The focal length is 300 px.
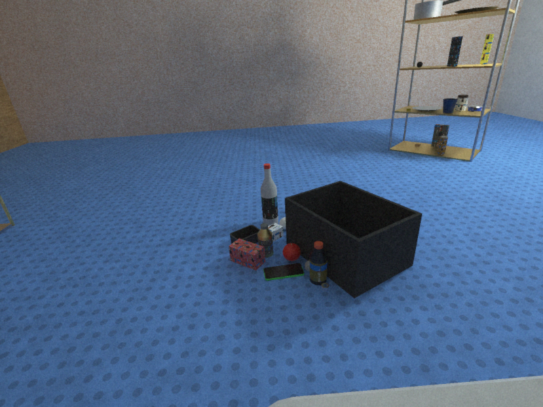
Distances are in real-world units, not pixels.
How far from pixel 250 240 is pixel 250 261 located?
16.4cm

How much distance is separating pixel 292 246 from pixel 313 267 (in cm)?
15.7

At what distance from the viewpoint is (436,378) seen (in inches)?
28.43

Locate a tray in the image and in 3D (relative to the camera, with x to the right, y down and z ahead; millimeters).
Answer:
(245,233), at (-119, 138, 1358)

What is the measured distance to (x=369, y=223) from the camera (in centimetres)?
122.8

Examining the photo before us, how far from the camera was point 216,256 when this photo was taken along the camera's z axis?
1234mm

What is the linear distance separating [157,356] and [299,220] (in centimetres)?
63.9

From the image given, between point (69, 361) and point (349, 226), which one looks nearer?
point (69, 361)

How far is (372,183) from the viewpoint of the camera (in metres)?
1.85

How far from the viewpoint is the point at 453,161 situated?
6.964ft

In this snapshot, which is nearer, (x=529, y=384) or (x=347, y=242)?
(x=529, y=384)

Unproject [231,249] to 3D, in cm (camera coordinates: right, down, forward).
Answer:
(-15.6, 18.0, 116.7)

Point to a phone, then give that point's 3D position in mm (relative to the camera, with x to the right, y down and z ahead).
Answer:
(283, 271), at (44, 254, 1109)

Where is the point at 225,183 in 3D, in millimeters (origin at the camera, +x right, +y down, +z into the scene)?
(-311, -134, 1989)

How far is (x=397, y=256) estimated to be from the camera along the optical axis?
40.46 inches

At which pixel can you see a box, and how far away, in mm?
(276, 231), 1306 mm

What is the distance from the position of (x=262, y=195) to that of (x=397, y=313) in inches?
28.96

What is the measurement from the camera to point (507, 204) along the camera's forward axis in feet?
4.92

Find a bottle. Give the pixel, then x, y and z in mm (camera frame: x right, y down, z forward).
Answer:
[318,264], at (159, 208, 1005)

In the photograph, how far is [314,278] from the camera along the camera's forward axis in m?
1.04
